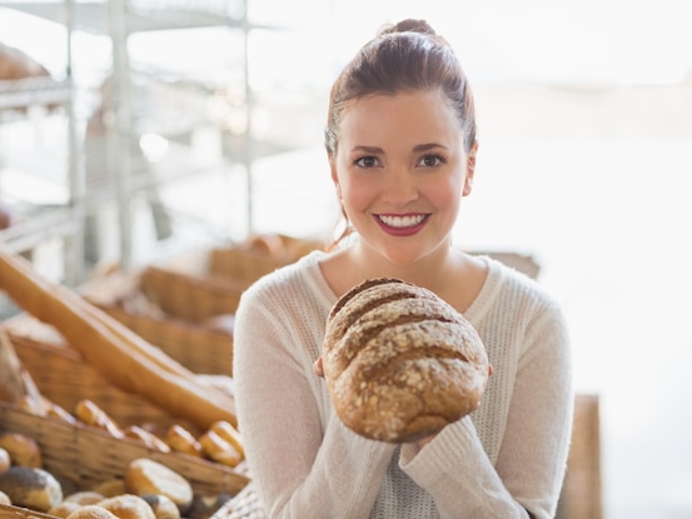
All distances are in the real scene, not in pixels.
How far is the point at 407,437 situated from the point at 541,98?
7996mm

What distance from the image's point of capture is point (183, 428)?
187cm

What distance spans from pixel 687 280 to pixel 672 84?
3.75 m

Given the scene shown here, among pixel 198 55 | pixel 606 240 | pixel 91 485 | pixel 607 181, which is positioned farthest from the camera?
pixel 607 181

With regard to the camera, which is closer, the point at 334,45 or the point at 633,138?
the point at 334,45

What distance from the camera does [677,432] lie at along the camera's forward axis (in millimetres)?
3313

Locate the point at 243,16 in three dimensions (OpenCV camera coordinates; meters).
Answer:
(-0.37, -0.87, 3.49)

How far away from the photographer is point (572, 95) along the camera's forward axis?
777 centimetres

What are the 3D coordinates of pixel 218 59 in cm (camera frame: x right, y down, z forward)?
(-49, -77, 373)

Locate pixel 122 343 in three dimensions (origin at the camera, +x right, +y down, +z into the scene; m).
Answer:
(-0.44, 0.17, 1.93)

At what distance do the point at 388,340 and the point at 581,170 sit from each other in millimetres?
6969

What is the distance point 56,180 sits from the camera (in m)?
3.08

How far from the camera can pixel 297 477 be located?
1.10 m

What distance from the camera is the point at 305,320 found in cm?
116

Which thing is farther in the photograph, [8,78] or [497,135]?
[497,135]

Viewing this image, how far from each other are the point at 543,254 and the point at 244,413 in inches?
172

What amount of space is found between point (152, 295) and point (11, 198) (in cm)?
54

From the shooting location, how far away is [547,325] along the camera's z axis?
1171mm

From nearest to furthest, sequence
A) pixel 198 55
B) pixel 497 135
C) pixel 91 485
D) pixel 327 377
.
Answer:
pixel 327 377, pixel 91 485, pixel 198 55, pixel 497 135

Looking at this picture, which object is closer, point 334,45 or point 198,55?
point 198,55

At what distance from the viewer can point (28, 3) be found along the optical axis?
290 cm

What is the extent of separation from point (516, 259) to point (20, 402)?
1.31 meters

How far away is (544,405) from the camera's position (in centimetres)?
113
